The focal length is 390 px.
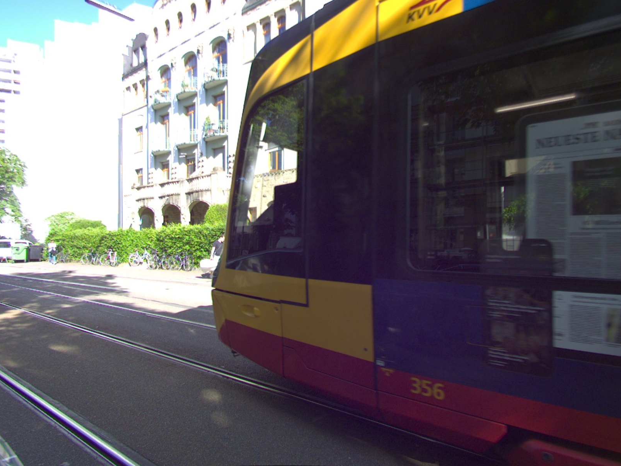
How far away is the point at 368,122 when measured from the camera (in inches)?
115

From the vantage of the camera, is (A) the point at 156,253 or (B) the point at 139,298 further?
(A) the point at 156,253

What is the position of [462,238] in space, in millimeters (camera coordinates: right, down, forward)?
(870, 28, 2290)

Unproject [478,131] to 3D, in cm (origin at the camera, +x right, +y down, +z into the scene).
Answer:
(95, -56, 226)

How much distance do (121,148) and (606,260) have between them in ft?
119

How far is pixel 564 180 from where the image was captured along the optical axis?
6.44 feet

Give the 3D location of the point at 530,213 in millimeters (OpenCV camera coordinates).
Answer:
(1112, -96, 2049)

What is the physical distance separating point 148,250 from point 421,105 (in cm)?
2243

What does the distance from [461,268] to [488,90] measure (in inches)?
38.9

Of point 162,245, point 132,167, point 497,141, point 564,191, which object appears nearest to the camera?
point 564,191

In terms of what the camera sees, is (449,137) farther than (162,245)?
No

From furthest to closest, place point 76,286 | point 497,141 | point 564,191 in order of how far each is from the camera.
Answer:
1. point 76,286
2. point 497,141
3. point 564,191

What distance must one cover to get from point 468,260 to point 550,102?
889 mm

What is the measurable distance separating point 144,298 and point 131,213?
20101 mm

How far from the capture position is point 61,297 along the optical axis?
10243 mm

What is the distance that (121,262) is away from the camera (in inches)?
826

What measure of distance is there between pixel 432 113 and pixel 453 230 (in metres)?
0.73

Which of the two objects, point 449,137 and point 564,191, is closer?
point 564,191

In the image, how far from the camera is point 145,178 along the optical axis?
30.5 m

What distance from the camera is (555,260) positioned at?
6.60 ft

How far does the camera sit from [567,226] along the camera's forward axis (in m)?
1.99

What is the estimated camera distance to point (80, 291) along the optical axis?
11363 mm

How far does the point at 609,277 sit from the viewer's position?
73.5 inches
